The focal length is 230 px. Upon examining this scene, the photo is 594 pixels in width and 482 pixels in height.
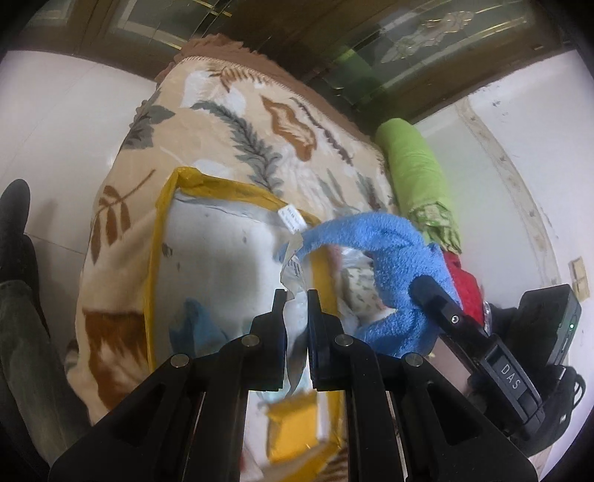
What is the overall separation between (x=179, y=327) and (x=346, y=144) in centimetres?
57.5

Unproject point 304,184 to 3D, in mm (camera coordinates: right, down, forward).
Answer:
(16, -89, 343)

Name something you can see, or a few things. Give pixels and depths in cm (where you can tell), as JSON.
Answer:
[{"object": "red cloth", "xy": [460, 282], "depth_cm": 54.0}, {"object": "small blue cloth", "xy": [193, 326], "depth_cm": 16.8}, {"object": "thin silvery packet", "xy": [293, 256]}]

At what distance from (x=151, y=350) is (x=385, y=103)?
1.230 metres

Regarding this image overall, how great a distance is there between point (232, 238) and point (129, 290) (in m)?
0.113

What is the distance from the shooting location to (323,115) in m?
0.527

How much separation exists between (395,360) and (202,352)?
15.6 cm

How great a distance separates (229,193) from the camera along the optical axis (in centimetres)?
20.0

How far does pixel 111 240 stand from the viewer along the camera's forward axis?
14.9 cm

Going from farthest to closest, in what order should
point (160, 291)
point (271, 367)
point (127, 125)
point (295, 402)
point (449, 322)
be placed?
point (127, 125), point (295, 402), point (160, 291), point (449, 322), point (271, 367)

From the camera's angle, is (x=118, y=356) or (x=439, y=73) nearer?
(x=118, y=356)

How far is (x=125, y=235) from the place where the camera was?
0.156 meters

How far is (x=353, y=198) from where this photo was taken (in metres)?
0.475

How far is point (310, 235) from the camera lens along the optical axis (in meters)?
0.164

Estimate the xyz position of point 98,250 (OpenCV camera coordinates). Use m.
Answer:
(-0.166, 0.007, 0.141)

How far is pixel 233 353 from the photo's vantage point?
7.0cm

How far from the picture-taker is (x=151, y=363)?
0.334ft

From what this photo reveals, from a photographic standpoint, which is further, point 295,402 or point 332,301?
point 332,301
